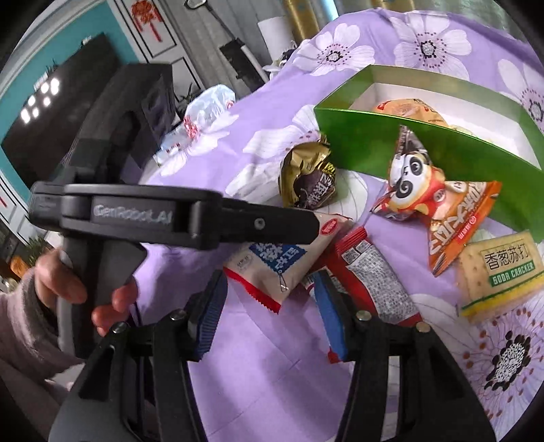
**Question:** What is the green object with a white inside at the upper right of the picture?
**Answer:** Box

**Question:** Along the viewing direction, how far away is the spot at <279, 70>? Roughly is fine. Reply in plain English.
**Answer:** Estimated at 57 centimeters.

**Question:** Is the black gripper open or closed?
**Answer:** The gripper is open.

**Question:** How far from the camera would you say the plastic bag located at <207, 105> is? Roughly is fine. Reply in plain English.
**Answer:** Estimated at 71 centimeters.

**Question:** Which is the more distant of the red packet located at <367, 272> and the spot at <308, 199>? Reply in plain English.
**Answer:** The spot at <308, 199> lies farther out.

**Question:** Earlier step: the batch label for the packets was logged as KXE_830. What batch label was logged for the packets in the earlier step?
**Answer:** KXE_830

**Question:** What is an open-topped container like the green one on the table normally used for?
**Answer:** It is normally used for holding and storing things.

